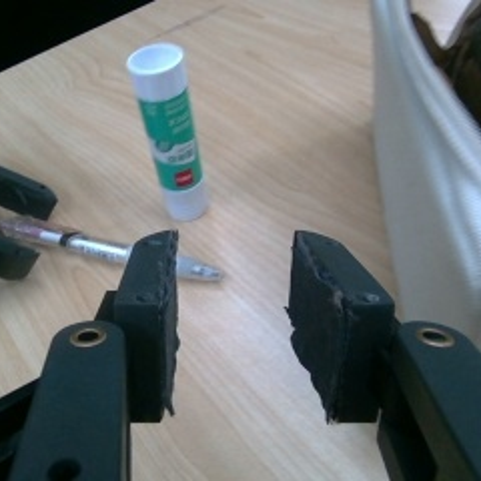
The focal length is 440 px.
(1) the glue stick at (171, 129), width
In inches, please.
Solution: 0.9 inches.
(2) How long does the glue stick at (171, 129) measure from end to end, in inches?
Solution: 3.8 inches.
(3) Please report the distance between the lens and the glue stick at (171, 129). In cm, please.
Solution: 20.7 centimeters.
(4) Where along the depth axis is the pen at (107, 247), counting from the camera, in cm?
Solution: 24.2 centimeters.
